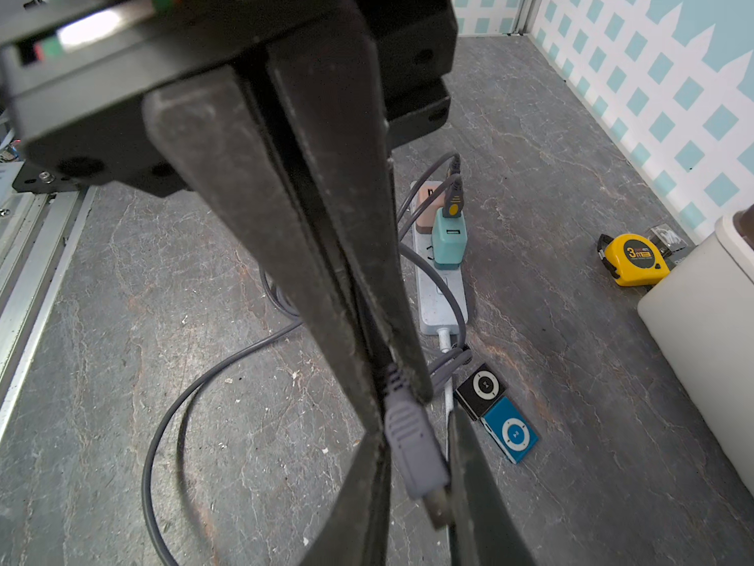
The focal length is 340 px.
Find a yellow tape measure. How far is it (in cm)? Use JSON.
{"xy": [635, 259], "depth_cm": 37.3}
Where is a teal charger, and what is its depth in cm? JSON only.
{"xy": [450, 242], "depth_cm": 31.0}
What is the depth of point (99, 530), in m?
0.235
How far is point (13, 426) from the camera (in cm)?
26.3
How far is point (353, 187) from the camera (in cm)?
7.0
